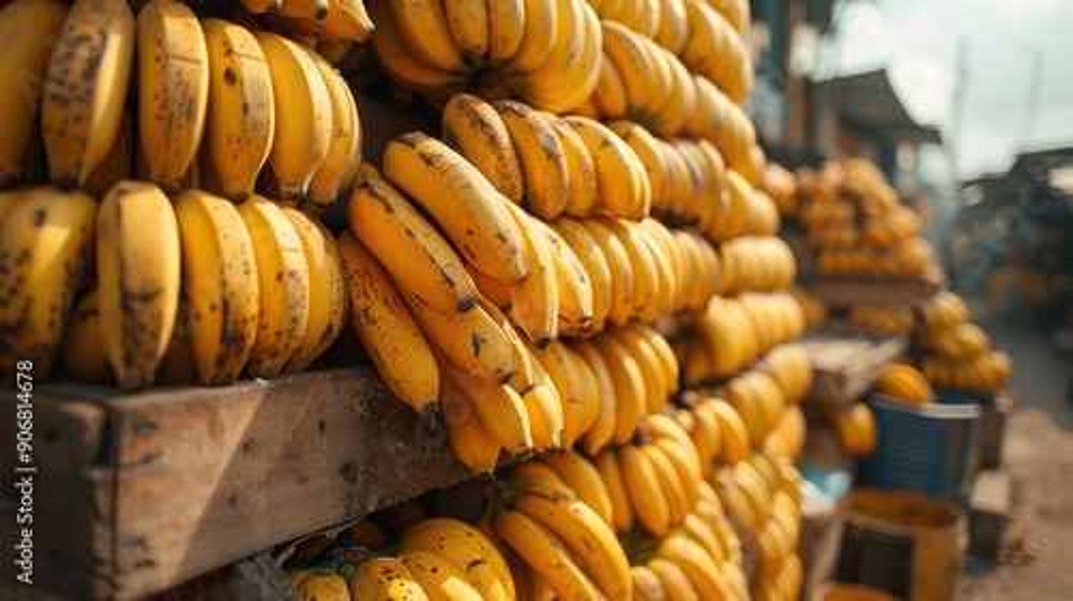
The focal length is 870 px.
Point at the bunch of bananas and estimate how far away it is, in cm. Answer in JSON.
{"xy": [735, 333], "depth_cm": 151.4}
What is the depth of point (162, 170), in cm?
75.9
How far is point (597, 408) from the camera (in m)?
1.09
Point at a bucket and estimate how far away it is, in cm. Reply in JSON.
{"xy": [923, 447], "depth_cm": 220.0}
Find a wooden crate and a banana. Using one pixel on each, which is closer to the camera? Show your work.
Wooden crate: pixel (848, 363), depth ≈ 221.7 cm
Banana: pixel (136, 280), depth ≈ 71.1 cm
Depths: 71.1 < 221.7
Answer: banana
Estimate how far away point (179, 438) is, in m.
0.73
